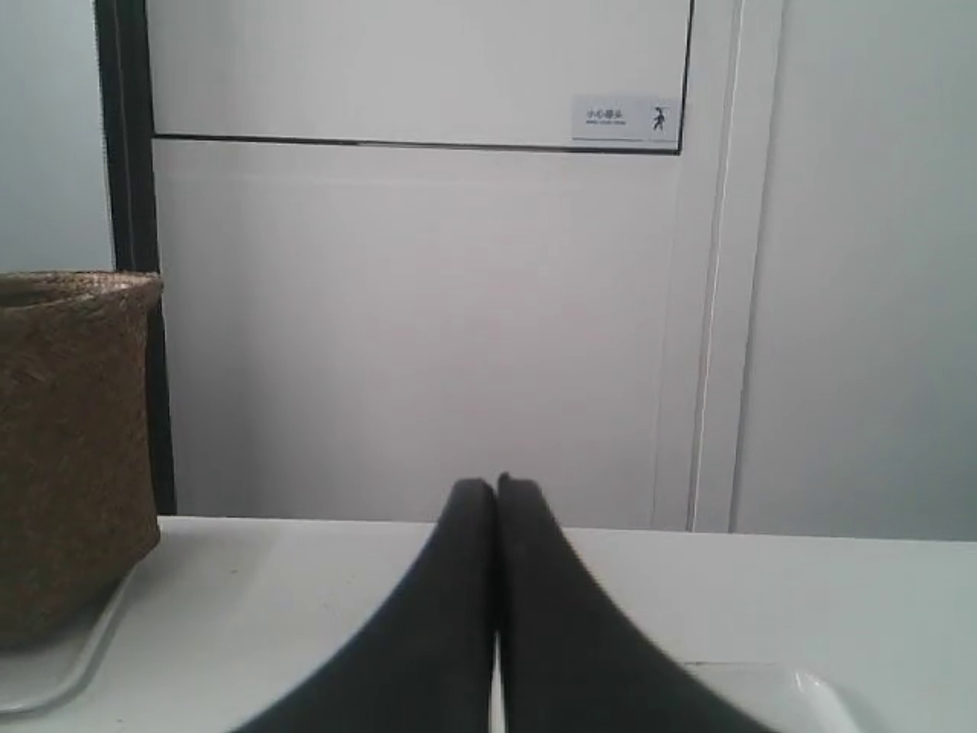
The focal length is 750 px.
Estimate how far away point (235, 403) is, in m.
1.142
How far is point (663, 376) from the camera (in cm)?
107.4
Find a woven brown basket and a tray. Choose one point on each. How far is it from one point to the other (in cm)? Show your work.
Woven brown basket: pixel (69, 443), depth ≈ 53.2 cm
Tray: pixel (786, 695), depth ≈ 50.2 cm
Difference across the image ≈ 51.7 cm
Depth difference = 53.2 - 50.2 = 3.0 cm
Straight-line distance = √(difference across the image² + depth difference²) = √(51.7² + 3.0²) = 51.8 cm
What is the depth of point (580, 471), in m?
1.113
